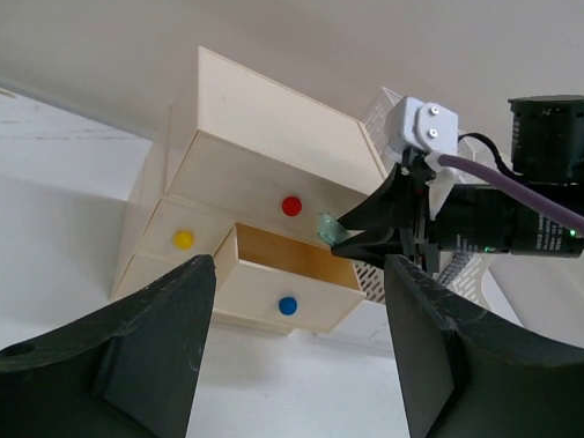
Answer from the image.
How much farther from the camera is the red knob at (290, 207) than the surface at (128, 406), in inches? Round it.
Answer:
14
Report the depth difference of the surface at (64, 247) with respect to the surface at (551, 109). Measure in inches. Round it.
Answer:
9
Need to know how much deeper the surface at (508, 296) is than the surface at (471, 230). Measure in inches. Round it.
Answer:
27
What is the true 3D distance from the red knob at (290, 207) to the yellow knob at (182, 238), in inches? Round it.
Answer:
4
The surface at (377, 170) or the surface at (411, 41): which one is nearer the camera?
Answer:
surface at (377, 170)
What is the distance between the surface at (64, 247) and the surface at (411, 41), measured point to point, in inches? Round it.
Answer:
23
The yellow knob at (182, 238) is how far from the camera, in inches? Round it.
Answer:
17
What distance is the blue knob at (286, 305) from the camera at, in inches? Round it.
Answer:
18
